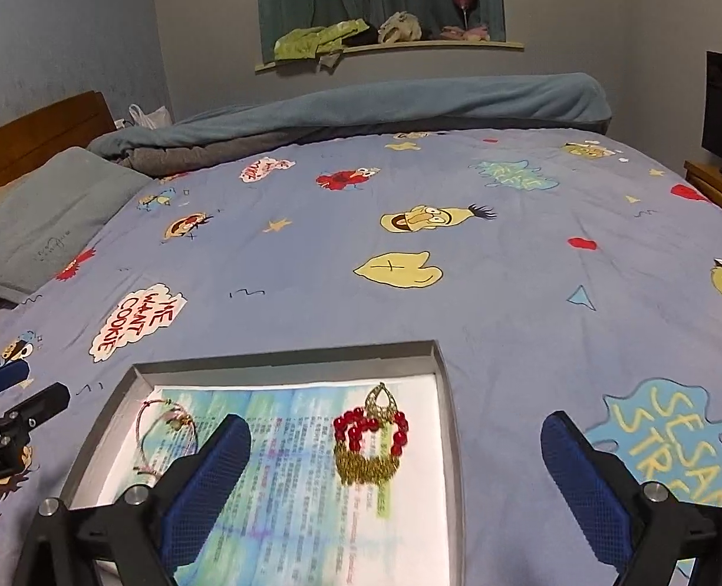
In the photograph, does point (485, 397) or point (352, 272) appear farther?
point (352, 272)

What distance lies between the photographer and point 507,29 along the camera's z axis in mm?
1617

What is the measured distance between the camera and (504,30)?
64.12 inches

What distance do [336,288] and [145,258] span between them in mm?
441

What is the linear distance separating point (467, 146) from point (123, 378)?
817mm

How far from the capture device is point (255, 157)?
1005 mm

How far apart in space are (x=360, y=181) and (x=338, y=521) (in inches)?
24.20

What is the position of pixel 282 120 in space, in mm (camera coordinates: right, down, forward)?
(-253, -543, 1033)

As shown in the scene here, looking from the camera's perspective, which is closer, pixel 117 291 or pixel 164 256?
pixel 117 291

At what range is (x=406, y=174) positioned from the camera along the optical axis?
0.678 metres

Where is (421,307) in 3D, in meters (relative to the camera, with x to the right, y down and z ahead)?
(0.057, 0.013, 0.342)

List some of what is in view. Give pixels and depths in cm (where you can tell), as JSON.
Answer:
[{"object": "pink braided bracelet", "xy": [161, 433]}, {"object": "shallow grey box", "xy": [291, 360], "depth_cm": 27.8}, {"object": "blue cartoon-print quilt", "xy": [515, 298], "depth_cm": 32.6}]

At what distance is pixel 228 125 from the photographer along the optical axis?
1065 mm

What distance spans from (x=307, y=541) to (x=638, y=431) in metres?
0.232

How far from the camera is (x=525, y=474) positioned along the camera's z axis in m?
0.185

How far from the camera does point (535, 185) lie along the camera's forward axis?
549 mm

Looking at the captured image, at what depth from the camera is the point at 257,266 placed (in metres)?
0.479

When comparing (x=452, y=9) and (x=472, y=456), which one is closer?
(x=472, y=456)
